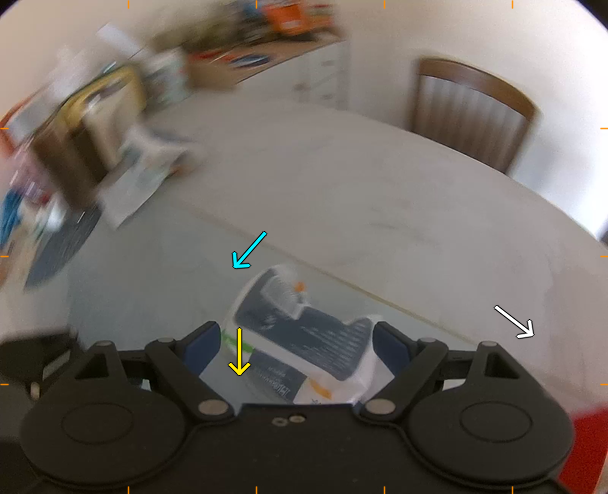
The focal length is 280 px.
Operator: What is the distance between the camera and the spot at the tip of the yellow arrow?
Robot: around 0.219 m
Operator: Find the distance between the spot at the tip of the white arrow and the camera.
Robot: around 0.213 m
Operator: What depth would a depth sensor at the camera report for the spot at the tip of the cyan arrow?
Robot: around 0.279 m
